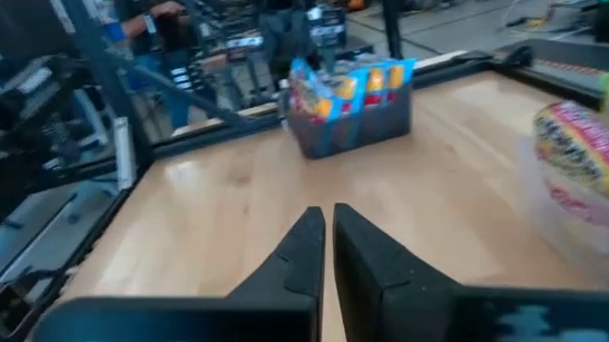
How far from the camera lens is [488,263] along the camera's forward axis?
1.016ft

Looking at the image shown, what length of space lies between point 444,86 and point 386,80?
8.90 inches

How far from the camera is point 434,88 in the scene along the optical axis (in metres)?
0.70

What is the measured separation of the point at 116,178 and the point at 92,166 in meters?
0.08

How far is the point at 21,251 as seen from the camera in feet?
7.30

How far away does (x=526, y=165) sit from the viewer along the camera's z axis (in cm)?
41.8

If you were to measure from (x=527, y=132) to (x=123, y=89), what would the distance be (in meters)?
0.68

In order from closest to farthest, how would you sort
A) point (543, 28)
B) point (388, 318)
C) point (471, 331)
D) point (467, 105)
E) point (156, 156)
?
point (471, 331)
point (388, 318)
point (467, 105)
point (156, 156)
point (543, 28)

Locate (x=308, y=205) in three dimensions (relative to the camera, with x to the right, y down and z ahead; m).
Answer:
(0.005, 0.043, 0.457)

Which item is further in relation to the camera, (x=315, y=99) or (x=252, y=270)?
(x=315, y=99)

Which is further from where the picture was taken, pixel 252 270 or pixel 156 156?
pixel 156 156

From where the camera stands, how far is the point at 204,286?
0.37 metres

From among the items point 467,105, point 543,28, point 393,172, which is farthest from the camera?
point 543,28

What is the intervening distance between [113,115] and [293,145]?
36.8 cm

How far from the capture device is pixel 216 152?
0.69 m

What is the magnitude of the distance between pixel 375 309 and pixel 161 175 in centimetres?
65.8

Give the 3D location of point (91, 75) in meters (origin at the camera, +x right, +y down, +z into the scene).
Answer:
(-0.398, -0.179, 0.650)

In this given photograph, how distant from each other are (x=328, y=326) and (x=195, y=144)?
0.55 metres

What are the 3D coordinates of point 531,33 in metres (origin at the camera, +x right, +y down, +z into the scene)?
(2.225, -1.345, 3.605)

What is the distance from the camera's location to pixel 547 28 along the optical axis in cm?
365.2

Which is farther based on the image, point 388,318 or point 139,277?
point 139,277

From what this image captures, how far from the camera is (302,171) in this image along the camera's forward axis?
1.785 ft

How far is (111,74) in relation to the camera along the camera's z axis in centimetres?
65.9
